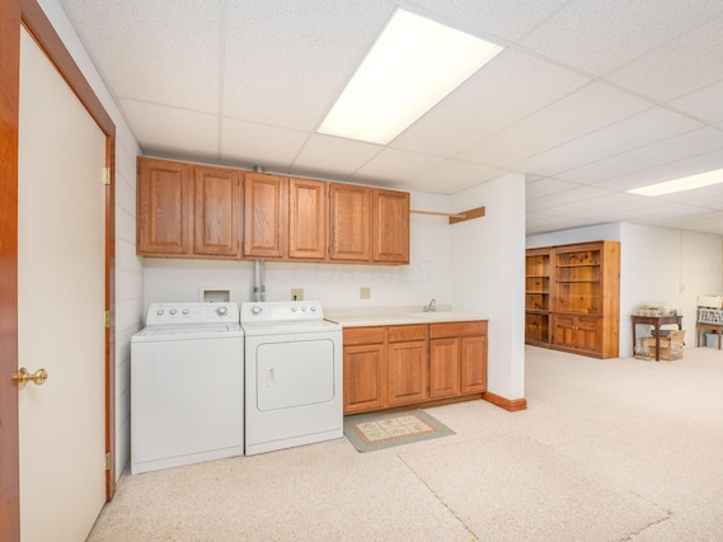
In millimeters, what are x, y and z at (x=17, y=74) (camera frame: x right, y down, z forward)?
(-1020, -583, 925)

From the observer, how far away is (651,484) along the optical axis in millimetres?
2087

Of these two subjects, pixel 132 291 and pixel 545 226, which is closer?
pixel 132 291

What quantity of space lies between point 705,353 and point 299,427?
744 centimetres

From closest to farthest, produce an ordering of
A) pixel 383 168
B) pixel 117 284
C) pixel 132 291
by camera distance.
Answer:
pixel 117 284 < pixel 132 291 < pixel 383 168

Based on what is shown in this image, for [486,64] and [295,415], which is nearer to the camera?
[486,64]

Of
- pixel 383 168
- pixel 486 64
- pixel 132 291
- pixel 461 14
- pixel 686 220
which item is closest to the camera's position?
pixel 461 14

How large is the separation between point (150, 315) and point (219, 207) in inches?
40.1

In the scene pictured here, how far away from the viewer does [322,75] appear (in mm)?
1738

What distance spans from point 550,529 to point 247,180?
3.07m

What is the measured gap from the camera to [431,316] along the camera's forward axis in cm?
342

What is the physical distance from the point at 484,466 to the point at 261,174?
2844 mm

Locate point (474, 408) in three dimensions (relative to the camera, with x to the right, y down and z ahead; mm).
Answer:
(1122, 1369, 3284)

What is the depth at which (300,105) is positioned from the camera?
202 centimetres

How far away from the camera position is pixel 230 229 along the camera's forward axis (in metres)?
2.71

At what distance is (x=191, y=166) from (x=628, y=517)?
3654 millimetres

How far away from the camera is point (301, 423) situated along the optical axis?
8.19ft

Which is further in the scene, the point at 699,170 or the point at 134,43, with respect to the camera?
the point at 699,170

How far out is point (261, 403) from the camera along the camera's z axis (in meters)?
2.36

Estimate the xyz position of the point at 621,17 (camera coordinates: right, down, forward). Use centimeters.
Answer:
(108, -106, 139)

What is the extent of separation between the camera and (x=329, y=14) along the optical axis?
1351 mm

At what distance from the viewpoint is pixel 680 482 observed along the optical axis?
2111 millimetres

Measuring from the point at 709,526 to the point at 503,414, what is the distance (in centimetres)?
146
